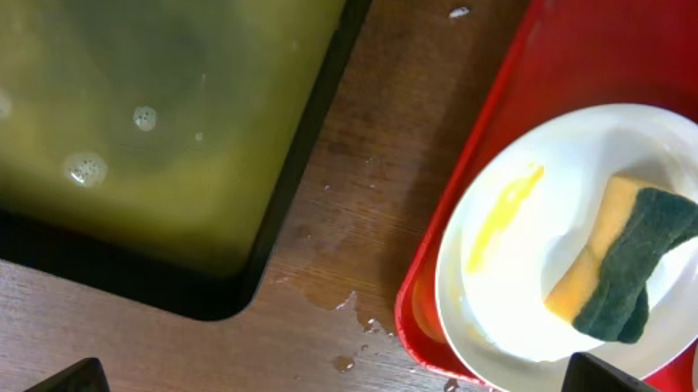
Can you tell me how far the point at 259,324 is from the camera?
0.28 metres

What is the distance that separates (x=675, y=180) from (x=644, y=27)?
0.304 feet

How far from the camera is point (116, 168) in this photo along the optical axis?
244 mm

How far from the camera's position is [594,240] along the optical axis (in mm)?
276

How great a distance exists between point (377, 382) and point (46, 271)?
0.20 metres

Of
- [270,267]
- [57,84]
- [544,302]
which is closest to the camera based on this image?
[57,84]

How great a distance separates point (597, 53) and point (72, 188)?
11.54 inches

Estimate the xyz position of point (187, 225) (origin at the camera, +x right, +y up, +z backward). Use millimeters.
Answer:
(-90, -17, -256)

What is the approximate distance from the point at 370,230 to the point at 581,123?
5.13 inches

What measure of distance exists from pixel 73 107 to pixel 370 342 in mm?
215

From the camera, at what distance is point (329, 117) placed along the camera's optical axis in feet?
0.83

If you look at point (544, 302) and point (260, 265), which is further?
point (544, 302)

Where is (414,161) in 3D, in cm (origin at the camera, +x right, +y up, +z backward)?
(3.7, 1.9, -26.5)

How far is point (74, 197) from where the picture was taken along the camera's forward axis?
0.804 feet

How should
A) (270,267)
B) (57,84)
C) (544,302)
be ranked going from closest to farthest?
(57,84) < (270,267) < (544,302)

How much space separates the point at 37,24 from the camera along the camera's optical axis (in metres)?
0.22

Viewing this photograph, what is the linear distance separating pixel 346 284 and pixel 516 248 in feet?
0.35

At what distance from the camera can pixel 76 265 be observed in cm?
23.2

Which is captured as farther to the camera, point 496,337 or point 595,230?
point 496,337

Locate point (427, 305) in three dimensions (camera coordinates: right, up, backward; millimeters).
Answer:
(48, -68, -285)

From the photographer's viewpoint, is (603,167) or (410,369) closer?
(603,167)

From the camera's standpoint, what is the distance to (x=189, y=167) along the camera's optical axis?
9.79 inches

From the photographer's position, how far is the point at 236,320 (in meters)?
0.28
